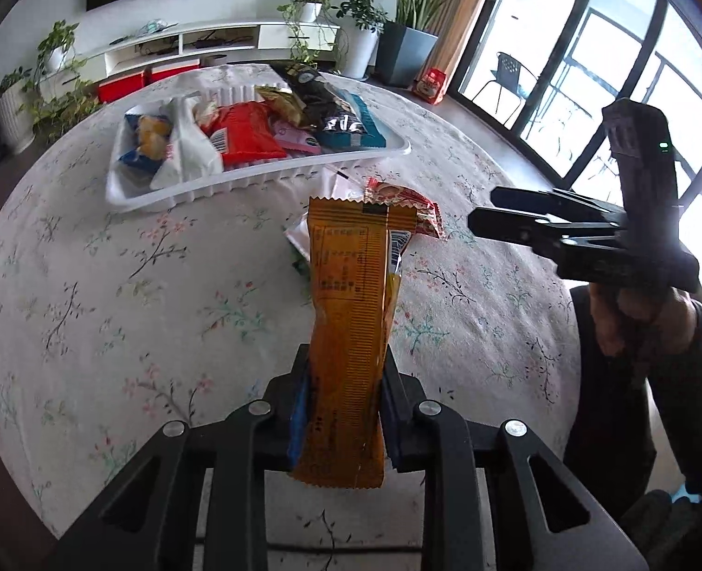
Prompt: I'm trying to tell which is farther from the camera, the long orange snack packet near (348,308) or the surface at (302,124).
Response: surface at (302,124)

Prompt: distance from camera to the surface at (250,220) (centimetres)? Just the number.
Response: 19.0

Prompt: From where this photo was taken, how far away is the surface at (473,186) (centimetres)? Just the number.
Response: 29.4

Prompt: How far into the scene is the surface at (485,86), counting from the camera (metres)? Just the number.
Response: 2.001

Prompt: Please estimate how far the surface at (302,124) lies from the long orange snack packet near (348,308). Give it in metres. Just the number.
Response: 0.209

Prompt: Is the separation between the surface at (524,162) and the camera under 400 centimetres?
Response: Yes.

